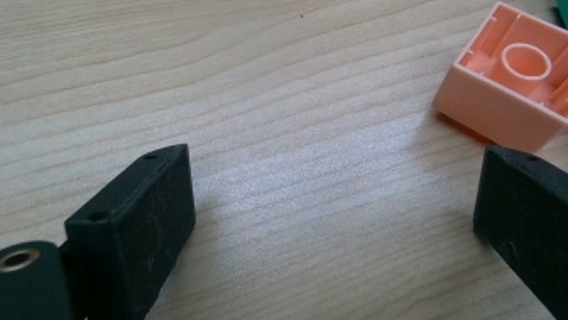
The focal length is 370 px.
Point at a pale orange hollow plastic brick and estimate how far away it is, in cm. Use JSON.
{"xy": [511, 90], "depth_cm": 9.3}
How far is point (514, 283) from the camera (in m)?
0.095
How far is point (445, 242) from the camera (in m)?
0.100
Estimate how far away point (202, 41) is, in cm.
13.4
